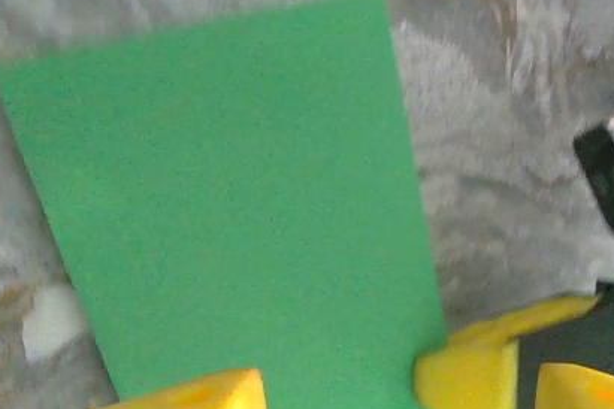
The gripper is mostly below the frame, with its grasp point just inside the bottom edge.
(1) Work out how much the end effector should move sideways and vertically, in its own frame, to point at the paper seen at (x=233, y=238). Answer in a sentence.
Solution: The gripper should go 49 mm to the left and 21 mm down.
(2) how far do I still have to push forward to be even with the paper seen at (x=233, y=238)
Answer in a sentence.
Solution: The paper seen at (x=233, y=238) is 82 mm ahead.
